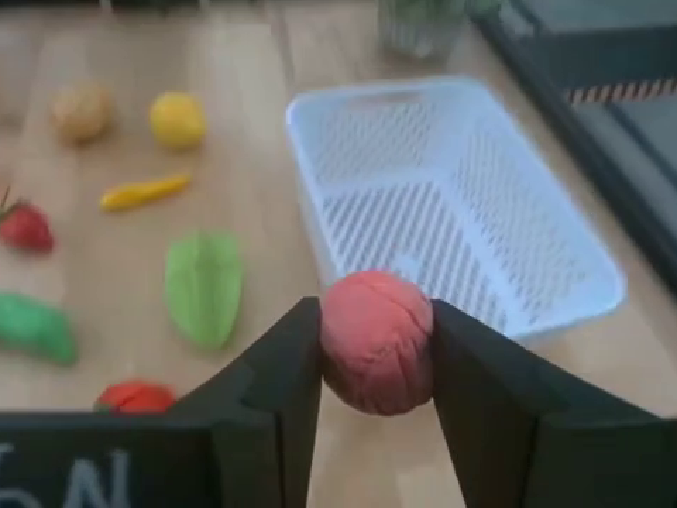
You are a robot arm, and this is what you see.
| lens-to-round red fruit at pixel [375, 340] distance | 9.6cm |
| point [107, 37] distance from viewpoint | 46.9cm |
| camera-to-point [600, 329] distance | 33.6cm |
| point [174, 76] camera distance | 44.3cm |
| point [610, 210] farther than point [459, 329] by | 31.3cm |
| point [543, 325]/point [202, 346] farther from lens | point [202, 346] |
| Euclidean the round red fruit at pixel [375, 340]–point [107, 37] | 51.2cm |
